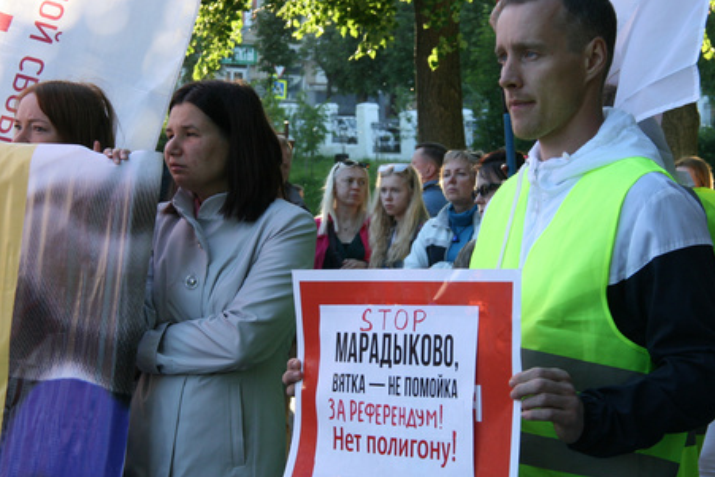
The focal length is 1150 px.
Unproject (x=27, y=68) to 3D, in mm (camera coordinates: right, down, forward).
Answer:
(-1223, -629, 4262)

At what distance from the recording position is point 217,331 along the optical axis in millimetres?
3122

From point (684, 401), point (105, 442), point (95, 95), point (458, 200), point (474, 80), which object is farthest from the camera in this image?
point (474, 80)

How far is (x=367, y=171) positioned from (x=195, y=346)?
4783mm

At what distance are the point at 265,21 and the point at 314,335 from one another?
4189cm

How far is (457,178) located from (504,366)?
4597mm

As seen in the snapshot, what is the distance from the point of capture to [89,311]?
312 centimetres

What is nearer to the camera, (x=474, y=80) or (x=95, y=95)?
(x=95, y=95)

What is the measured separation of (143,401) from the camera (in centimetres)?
324

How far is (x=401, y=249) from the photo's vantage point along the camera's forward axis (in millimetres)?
7092

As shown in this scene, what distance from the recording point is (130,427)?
10.6 feet

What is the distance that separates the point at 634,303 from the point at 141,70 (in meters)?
2.58

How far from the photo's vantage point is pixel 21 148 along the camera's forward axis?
327 centimetres

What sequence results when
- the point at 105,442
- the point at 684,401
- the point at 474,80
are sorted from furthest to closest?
the point at 474,80 → the point at 105,442 → the point at 684,401

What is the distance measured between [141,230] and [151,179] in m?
0.14

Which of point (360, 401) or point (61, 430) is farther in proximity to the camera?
point (61, 430)

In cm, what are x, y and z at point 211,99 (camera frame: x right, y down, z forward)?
(-43, -41, 337)

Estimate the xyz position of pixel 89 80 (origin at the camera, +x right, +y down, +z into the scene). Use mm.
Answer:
(-1009, -597, 4325)

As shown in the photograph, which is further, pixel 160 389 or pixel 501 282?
pixel 160 389

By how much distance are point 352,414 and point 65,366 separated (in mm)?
965

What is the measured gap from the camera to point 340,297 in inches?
104

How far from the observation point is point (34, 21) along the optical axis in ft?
14.2

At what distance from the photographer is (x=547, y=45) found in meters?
2.34
